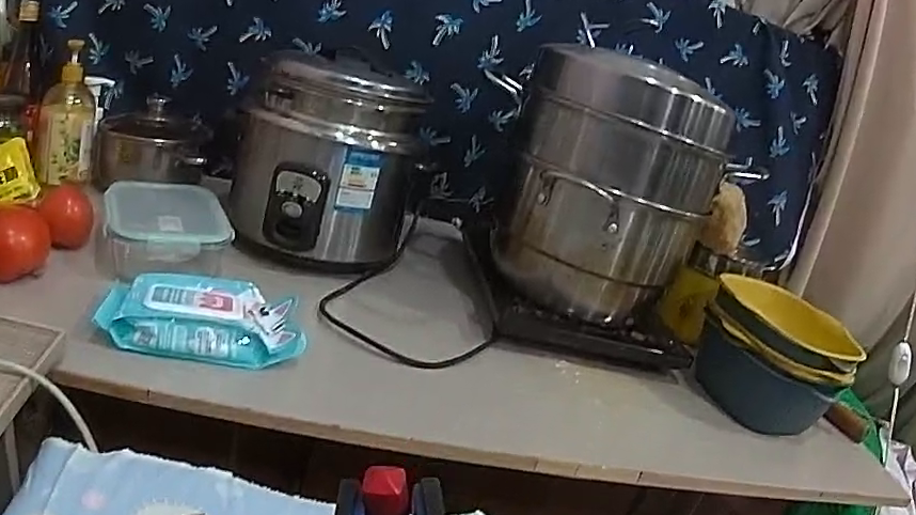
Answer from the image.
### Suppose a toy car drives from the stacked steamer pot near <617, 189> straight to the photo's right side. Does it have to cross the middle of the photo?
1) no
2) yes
1

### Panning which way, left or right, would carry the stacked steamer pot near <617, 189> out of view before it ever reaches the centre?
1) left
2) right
1

